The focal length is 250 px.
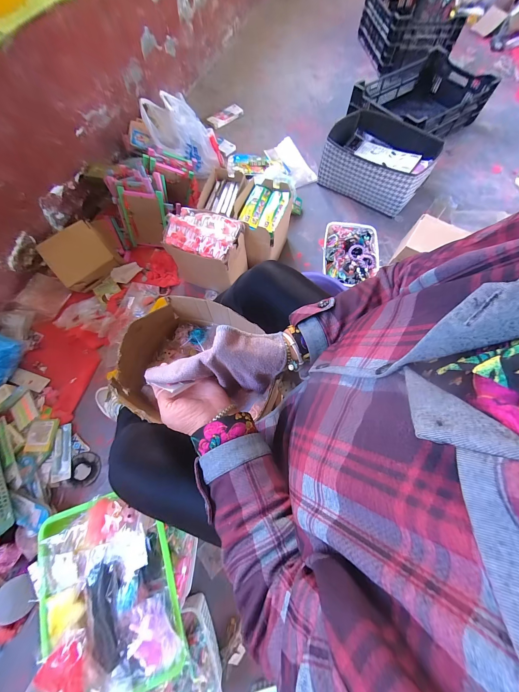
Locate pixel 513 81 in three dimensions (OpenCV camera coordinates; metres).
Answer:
(1.497, -1.558, 1.445)

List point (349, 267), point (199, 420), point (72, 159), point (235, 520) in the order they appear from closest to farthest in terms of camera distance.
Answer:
point (235, 520), point (199, 420), point (349, 267), point (72, 159)

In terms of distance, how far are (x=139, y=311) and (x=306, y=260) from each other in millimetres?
694

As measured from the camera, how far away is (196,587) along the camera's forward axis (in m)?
0.629

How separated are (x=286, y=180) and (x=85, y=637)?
143.9 cm

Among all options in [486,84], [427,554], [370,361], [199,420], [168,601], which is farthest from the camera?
[486,84]

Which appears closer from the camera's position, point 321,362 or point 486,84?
point 321,362

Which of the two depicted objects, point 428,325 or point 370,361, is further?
point 370,361

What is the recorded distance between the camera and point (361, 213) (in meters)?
1.161

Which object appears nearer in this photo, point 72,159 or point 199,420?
point 199,420

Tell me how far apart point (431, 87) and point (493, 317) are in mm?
2080

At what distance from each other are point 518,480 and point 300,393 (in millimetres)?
271

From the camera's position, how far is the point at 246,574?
0.239 meters

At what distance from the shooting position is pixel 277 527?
0.824 feet

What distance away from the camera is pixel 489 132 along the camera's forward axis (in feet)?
4.438

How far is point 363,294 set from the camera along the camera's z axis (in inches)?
13.75

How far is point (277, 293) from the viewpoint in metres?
0.500

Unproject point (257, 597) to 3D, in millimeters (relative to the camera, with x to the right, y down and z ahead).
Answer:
(-2, 232, 228)

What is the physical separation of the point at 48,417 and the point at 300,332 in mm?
877

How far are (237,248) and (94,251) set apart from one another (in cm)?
56.5

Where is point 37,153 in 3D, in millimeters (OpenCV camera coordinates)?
(-818, -711, 903)

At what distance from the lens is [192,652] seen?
0.503 metres

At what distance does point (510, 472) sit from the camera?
9.6 centimetres
